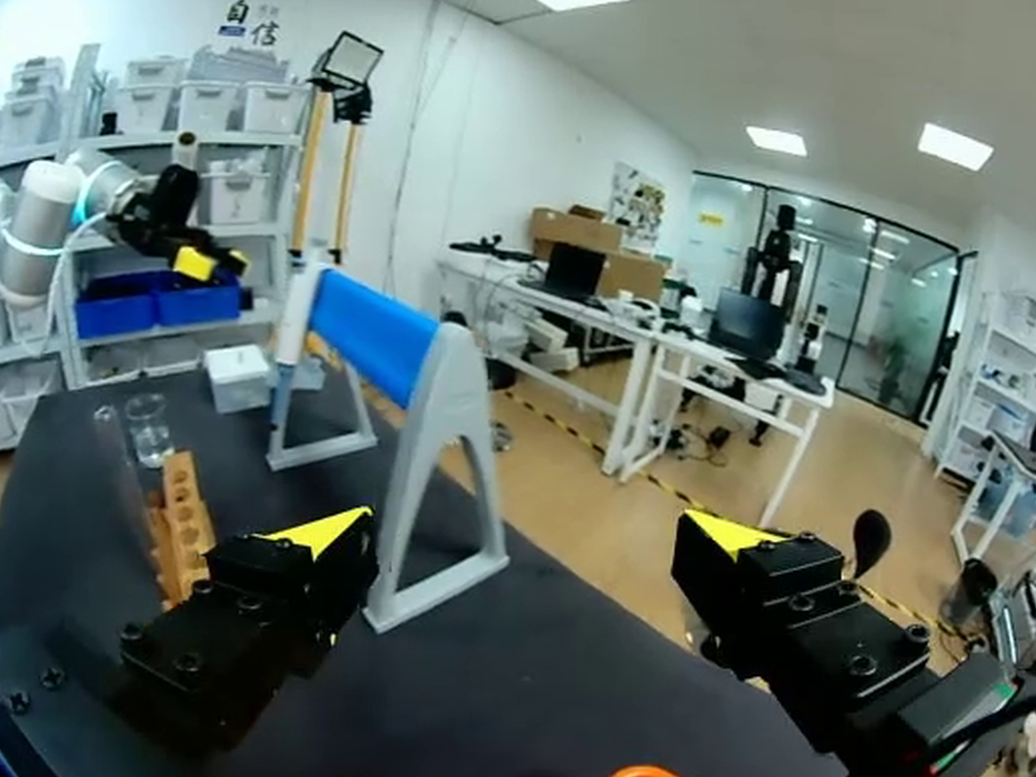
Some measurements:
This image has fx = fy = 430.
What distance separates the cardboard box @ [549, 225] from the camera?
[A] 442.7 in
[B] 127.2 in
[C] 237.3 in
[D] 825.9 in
B

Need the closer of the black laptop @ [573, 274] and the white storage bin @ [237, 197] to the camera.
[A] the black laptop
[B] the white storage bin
B

